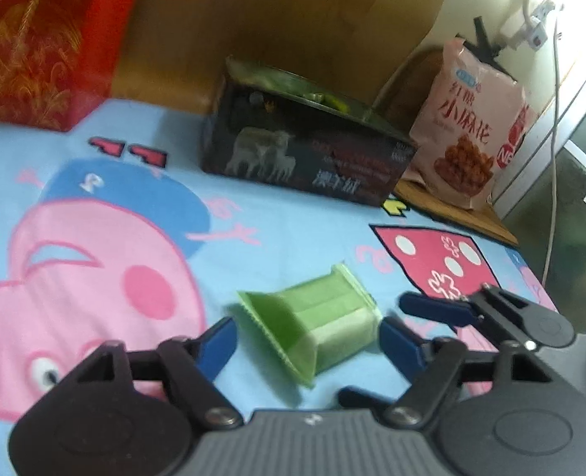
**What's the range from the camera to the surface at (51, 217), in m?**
It's roughly 0.152 meters from the lens.

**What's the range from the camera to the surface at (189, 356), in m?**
It's roughly 0.085 meters from the lens.

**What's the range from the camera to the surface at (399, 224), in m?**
It's roughly 0.326 meters from the lens.

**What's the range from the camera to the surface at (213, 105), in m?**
It's roughly 0.259 meters from the lens.

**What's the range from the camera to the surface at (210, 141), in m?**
It's roughly 0.240 meters from the lens.

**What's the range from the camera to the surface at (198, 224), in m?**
It's roughly 0.204 meters from the lens.

